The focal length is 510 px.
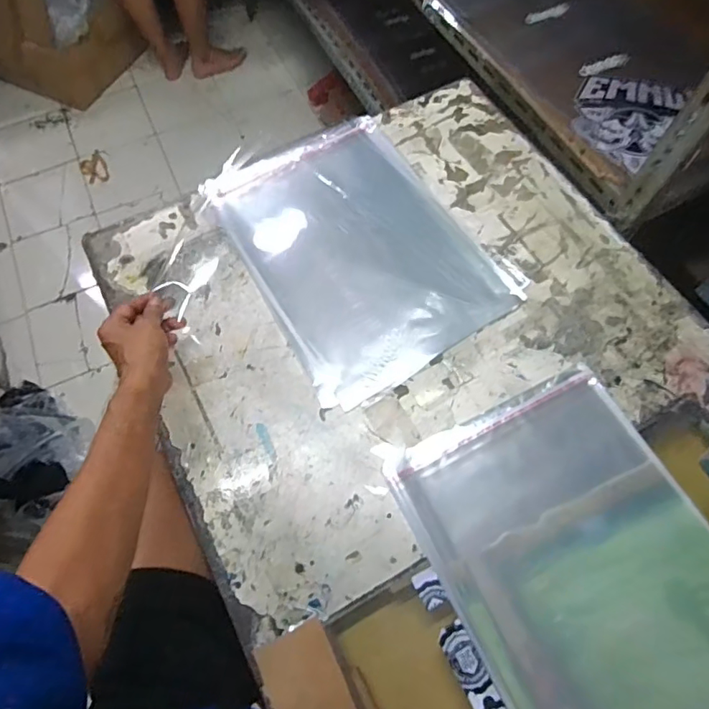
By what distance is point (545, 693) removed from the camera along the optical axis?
725mm

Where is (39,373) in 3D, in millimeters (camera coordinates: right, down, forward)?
(-957, 58, 1557)

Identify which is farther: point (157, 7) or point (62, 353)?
point (157, 7)

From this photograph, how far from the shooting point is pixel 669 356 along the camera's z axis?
67.7 cm

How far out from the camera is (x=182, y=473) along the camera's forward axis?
0.627 metres

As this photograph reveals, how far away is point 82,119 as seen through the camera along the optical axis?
6.496ft

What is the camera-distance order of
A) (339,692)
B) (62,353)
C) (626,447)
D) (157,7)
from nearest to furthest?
1. (339,692)
2. (626,447)
3. (62,353)
4. (157,7)

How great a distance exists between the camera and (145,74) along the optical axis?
2.054 m

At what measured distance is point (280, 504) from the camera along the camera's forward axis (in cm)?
61.1

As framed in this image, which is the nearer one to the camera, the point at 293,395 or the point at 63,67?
the point at 293,395

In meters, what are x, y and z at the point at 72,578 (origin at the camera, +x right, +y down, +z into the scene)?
(-0.217, 0.173, 0.395)

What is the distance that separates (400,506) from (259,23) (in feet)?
7.448

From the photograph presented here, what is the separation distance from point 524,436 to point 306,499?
0.911 ft

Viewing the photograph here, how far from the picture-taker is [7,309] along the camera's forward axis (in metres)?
1.616

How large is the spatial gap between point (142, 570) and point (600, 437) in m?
0.562

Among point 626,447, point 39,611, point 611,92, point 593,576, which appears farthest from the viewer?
point 611,92

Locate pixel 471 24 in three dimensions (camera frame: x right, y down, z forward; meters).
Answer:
(0.209, -0.591, 0.918)

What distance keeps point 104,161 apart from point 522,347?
180.1 centimetres

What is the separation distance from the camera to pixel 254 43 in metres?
2.204

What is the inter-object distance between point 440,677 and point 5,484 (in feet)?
3.505

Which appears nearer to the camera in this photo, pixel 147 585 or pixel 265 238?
pixel 147 585

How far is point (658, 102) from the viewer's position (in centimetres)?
79.5

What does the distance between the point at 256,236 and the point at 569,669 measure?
0.775m
